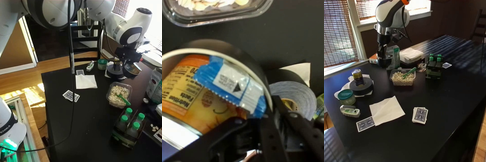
Can you tell if the tin seen at (x=178, y=92) is closer to the camera than the black bowl seen at (x=247, y=58)? Write 1 for yes and 0 for no.
=> 1
The surface at (x=277, y=134) or the surface at (x=285, y=6): which one is farther away from the camera?
=> surface at (x=285, y=6)
Compute the depth of the surface at (x=237, y=29) in camera coordinates. Give it in meters. Leave out the unit.
=> 0.317
What's nearer the camera in this picture, the surface at (x=197, y=160) or the surface at (x=278, y=64)?
=> surface at (x=197, y=160)
Tell me the distance from the viewpoint to the surface at (x=308, y=10). Give it in meters. Leave out the unit.
=> 0.319
Camera-to-surface at (x=202, y=72) range (meters)? Leave out the unit.
=> 0.124
What's the straight distance from the black bowl seen at (x=247, y=58) over to the tin seen at (x=178, y=92) (meters)? Leave out the unit.
=> 0.058
